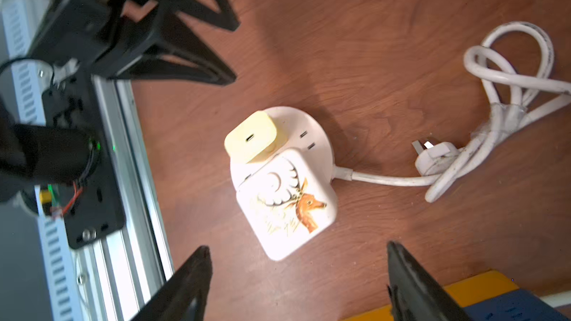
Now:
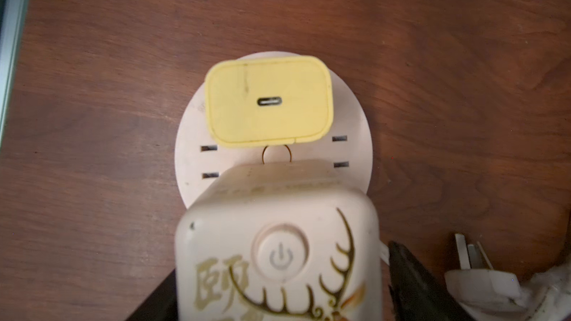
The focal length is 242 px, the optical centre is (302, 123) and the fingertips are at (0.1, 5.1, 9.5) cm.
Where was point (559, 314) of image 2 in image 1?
[487, 147]
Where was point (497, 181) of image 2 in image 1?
[420, 96]
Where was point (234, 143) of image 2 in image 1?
[250, 162]
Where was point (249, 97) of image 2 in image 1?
[242, 141]
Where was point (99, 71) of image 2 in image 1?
[190, 177]
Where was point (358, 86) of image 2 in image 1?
[309, 101]
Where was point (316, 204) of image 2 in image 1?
[276, 160]
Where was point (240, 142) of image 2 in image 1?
[251, 161]
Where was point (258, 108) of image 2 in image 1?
[248, 143]
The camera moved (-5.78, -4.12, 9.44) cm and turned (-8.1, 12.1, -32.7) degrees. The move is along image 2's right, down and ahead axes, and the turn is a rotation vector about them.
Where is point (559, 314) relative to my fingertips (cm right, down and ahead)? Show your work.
Same point in image 1: (487, 147)
Lens distortion: small
With the camera's turn undone = (487, 147) rotated by (8.1, -12.1, 32.7) degrees = (389, 184)
Disparity in x = 389 - 559 = -170 px
Pixels from centre = 389 - 302 = 87 px
Depth = (focal length * move right - pixels from centre * move ahead) / disparity = (242 * (-5.78) - 87 * 9.44) / (-170) = (-1398.76 - 821.28) / (-170) = -2220.04 / (-170) = 13.1 cm
Right of the camera ≈ 14.0 cm
Down from the camera ≈ 9.7 cm
From the fingertips = (right, down, depth) - fingertips = (14.0, 9.7, 13.1) - (0.1, 5.1, 9.5) = (13.9, 4.6, 3.6) cm
Between the fingers? no
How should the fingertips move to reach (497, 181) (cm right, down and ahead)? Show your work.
Same point in image 1: (420, 96)
Lens distortion: small
With the camera's turn undone = (420, 96) rotated by (8.1, -12.1, 32.7) degrees = (370, 116)
Disparity in x = 370 - 497 = -127 px
Pixels from centre = 370 - 302 = 68 px
Depth = (focal length * move right - pixels from centre * move ahead) / disparity = (242 * (-5.78) - 68 * 9.44) / (-127) = (-1398.76 - 641.92) / (-127) = -2040.68 / (-127) = 16.1 cm
Right of the camera ≈ 13.1 cm
Down from the camera ≈ 3.7 cm
From the fingertips = (right, down, depth) - fingertips = (13.1, 3.7, 16.1) - (0.1, 5.1, 9.5) = (13.0, -1.4, 6.6) cm
Between the fingers? no
